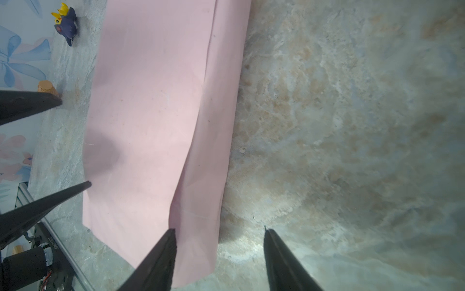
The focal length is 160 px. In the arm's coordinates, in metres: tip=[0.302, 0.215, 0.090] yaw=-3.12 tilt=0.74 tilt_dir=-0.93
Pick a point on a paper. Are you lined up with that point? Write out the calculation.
Paper: pixel (165, 86)
Going straight down, the gripper lands at: (255, 207)
Offset right in the image ≈ -0.046 m
Offset up in the image ≈ 0.096 m
Image right, in the arm's axes = (cos(yaw), sin(yaw)) = (cos(-3.12), sin(-3.12)) = (-1.000, -0.022)
Image up, in the arm's axes = (-sin(yaw), cos(yaw)) = (0.022, -1.000)
Move = offset right × image right + offset up × image up = -0.046 × (-1.000, -0.022) + 0.096 × (0.022, -1.000) = (0.048, -0.095) m
Target = tip + move = (0.302, 0.215) + (0.048, -0.095) = (0.350, 0.120) m
Length of the move = √(0.048² + (-0.095)²) = 0.106 m
Lined up (within 0.02 m)? 0.106 ≥ 0.02, so no
